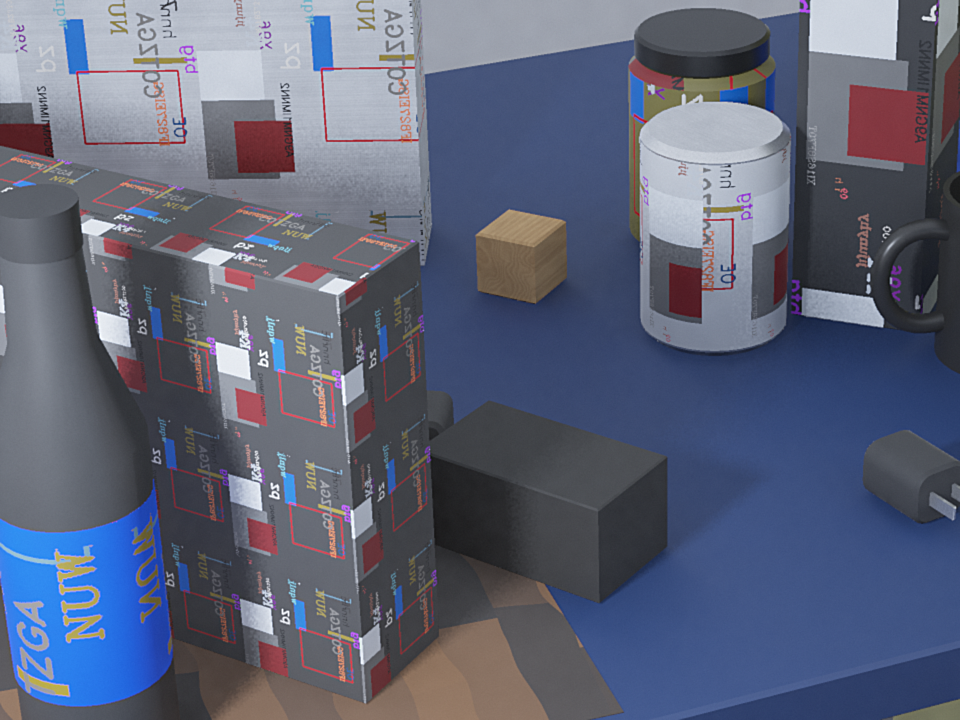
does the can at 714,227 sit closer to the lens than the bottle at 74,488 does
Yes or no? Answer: no
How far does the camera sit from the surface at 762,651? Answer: around 99.7 centimeters
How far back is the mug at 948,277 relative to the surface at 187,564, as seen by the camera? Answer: around 19.6 centimeters
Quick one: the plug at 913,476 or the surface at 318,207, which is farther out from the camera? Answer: the surface at 318,207
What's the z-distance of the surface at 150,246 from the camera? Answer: around 93.3 centimeters
